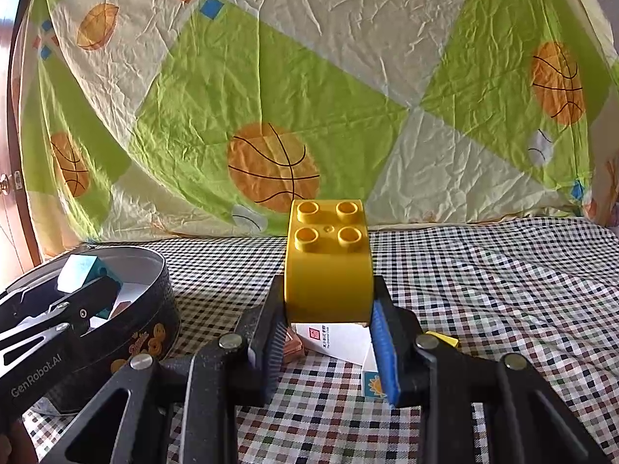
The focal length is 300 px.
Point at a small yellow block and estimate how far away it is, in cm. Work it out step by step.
Pixel: (329, 276)
Endpoints: (285, 261), (371, 262)
Span in the image = sqrt((371 - 285)**2 + (262 - 261)**2) = 86 px
True span ~ 3.1 cm
Depth = focal length * true span / span in the image = 300 * 3.1 / 86 = 10.8 cm
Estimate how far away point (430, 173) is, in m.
0.478
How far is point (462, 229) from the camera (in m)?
0.471
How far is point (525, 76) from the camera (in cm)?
41.3
